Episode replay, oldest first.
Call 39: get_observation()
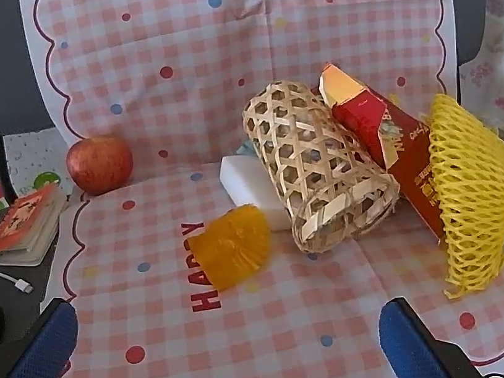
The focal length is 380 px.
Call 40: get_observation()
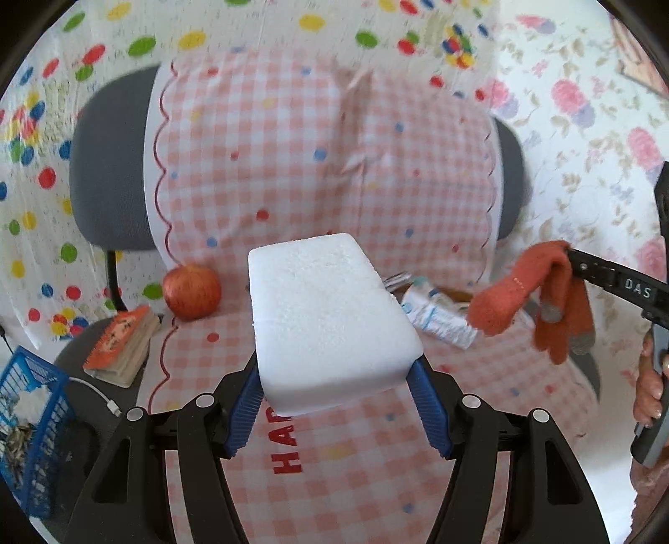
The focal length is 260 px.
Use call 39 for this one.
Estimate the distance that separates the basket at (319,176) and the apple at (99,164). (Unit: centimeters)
26.4 cm.

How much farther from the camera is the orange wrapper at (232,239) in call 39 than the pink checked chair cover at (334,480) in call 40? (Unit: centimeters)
16.2 cm.

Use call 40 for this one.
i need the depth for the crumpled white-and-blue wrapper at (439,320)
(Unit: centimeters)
30.7 cm.

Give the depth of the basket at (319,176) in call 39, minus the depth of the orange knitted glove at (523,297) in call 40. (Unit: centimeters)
14.2 cm.

